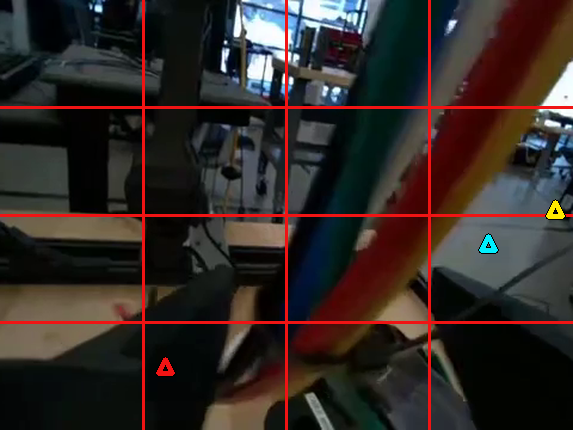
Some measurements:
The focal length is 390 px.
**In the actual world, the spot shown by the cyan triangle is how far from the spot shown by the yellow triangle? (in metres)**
~1.4 meters

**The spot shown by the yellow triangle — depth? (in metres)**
~3.6 meters

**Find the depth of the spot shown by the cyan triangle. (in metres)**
~2.8 meters

